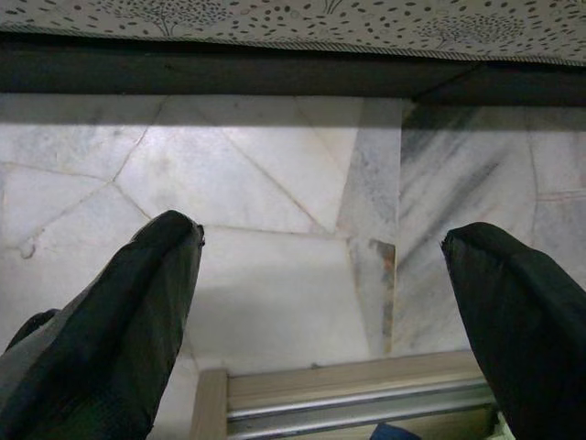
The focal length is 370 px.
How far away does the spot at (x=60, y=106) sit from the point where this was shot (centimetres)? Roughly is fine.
It's about 56 cm away.

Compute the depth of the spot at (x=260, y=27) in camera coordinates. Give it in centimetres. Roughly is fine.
The depth is 36 cm.

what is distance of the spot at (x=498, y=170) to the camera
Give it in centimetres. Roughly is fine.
Depth: 70 cm.

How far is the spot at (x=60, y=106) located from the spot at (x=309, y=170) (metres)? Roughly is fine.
0.40 m

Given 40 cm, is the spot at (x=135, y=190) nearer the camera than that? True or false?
False.

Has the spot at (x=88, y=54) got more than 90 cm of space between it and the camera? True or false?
False.

